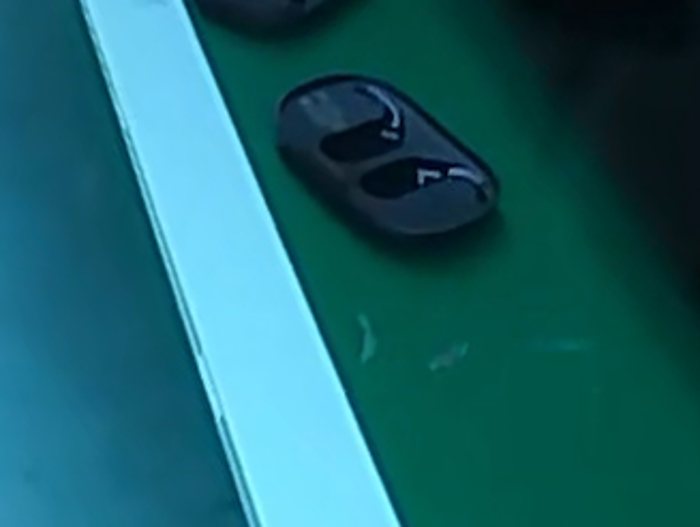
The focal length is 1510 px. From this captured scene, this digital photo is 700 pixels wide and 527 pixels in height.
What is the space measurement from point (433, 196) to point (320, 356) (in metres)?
0.089

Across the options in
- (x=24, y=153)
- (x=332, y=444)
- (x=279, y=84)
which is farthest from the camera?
(x=279, y=84)

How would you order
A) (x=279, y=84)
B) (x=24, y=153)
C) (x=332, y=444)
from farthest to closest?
(x=279, y=84) → (x=24, y=153) → (x=332, y=444)

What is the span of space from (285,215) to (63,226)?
0.081 meters

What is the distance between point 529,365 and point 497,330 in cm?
1.5

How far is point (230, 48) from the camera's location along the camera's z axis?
59.1 cm

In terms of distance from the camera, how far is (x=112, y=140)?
0.533 metres

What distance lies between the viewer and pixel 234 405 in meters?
0.475

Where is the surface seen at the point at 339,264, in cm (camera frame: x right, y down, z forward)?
(-0.4, 0.0, 51.9)

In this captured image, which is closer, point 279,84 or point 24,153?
point 24,153

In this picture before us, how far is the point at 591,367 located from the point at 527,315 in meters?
0.027

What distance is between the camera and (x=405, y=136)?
559 mm

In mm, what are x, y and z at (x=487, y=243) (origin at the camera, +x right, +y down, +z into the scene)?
(47, -7, 533)

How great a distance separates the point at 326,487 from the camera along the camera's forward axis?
45.7 centimetres

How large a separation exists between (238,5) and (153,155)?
3.69 inches

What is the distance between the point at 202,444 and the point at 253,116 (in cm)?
15.4

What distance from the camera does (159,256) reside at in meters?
0.496

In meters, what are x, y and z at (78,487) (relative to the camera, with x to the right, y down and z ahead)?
(-0.077, 0.064, 0.429)

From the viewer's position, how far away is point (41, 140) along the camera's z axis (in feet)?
1.738

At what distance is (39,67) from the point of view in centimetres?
56.7

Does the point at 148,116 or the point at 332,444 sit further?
the point at 148,116

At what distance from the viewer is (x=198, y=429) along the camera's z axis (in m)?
0.455

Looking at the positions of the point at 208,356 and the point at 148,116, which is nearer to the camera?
the point at 208,356
